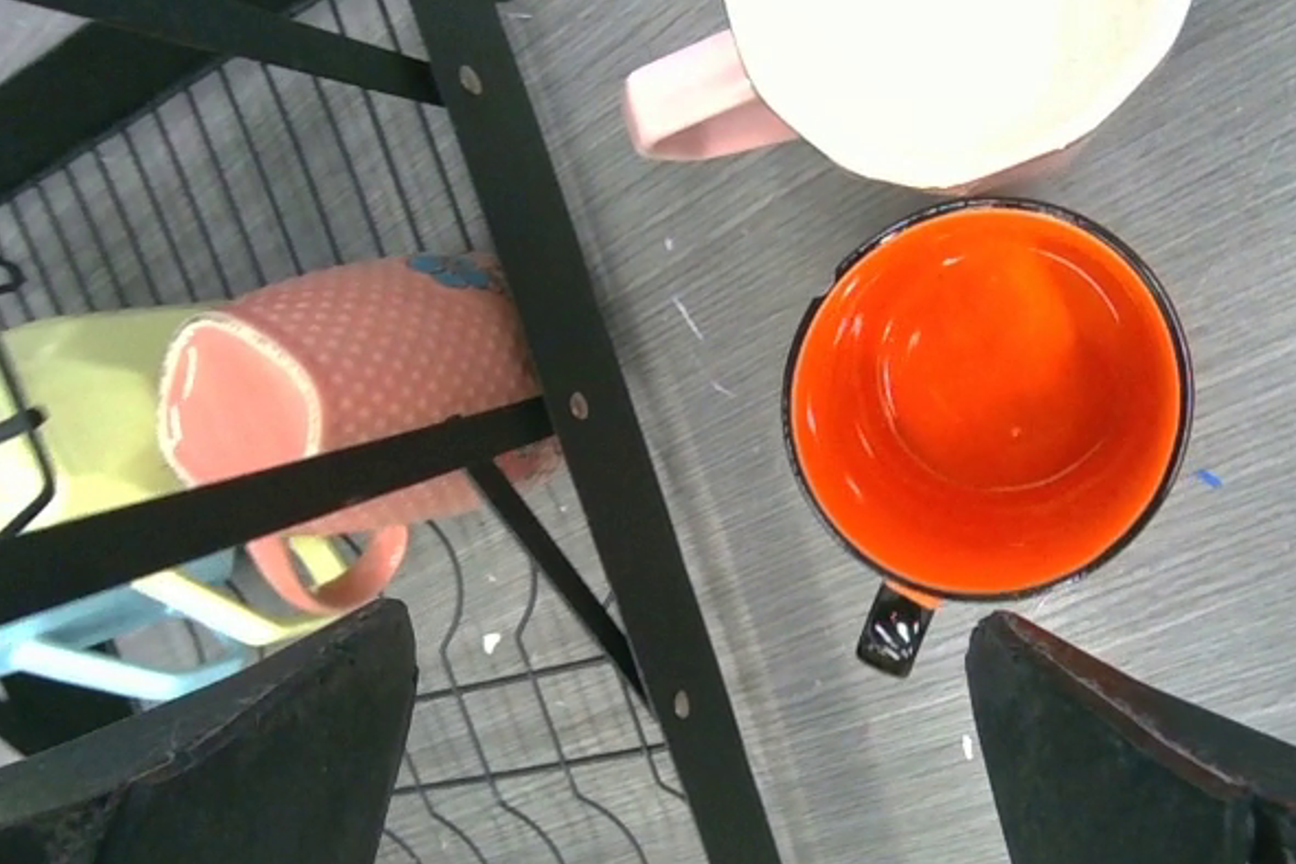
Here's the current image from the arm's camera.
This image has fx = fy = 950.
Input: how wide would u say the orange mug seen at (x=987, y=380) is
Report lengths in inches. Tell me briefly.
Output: I'd say 3.4 inches.
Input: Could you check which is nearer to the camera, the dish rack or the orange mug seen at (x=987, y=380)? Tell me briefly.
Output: The orange mug, by the look of it.
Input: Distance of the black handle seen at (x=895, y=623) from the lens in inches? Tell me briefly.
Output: 9.3 inches.
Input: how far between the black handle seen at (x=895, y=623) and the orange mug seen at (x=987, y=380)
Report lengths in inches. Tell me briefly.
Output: Best guess: 3.4 inches.
